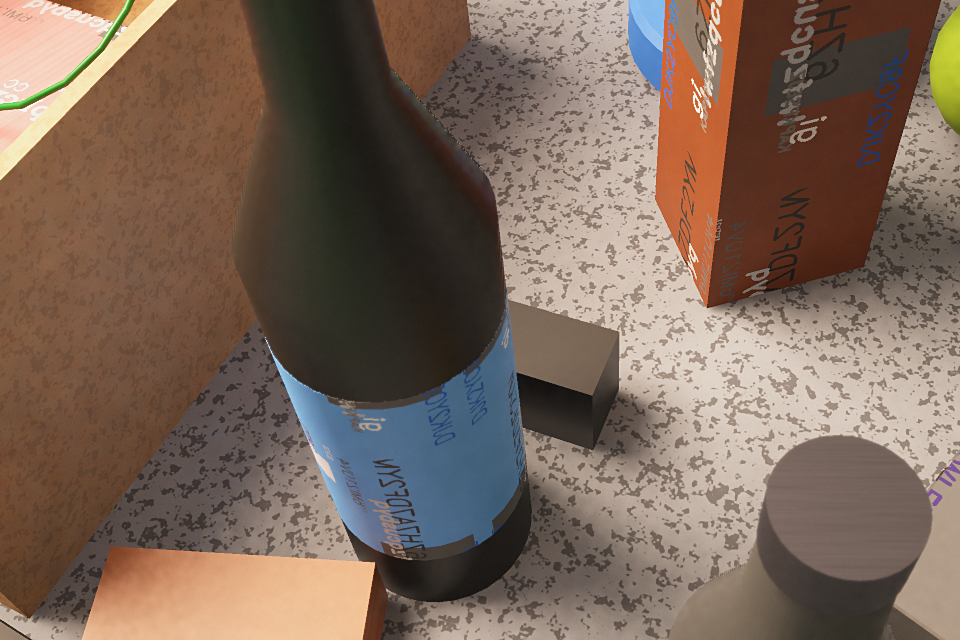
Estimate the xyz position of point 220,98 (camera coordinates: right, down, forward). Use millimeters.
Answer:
(-104, -89, 462)

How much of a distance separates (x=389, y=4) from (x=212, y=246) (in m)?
0.154

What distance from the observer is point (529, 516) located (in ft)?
1.518

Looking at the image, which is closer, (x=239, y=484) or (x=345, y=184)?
(x=345, y=184)

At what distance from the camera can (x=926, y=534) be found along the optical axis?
0.210m

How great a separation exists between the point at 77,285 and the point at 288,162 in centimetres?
17.4

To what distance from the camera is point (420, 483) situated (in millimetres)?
375

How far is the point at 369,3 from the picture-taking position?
0.262 metres

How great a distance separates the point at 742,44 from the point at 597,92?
0.217 metres

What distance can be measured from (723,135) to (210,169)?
0.206m

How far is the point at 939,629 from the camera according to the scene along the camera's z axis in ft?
1.172

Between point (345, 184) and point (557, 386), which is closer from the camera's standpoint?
point (345, 184)

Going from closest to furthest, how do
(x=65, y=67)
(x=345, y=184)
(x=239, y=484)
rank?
(x=345, y=184) → (x=239, y=484) → (x=65, y=67)

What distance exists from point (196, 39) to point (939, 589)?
1.067 ft

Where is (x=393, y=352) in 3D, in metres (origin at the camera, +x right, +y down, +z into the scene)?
(-0.024, 0.009, 0.314)

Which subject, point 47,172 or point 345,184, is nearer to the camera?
point 345,184

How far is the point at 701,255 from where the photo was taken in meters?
0.511

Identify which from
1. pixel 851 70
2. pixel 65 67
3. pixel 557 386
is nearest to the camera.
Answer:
pixel 851 70

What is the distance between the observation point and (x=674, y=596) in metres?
0.447

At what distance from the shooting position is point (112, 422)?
1.545ft

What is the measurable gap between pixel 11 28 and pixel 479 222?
38.5cm

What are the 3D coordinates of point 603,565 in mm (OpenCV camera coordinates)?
(49, 97, 457)

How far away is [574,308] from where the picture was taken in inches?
20.96
